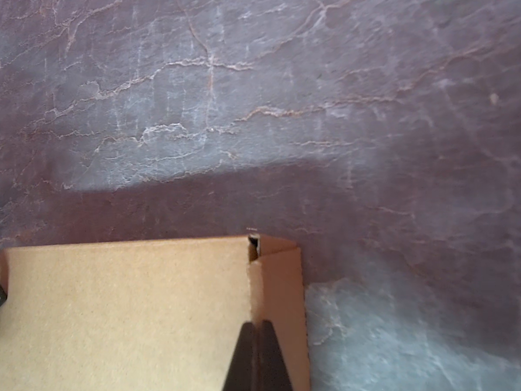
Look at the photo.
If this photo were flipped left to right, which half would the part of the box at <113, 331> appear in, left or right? Right.
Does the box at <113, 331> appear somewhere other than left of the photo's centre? No.
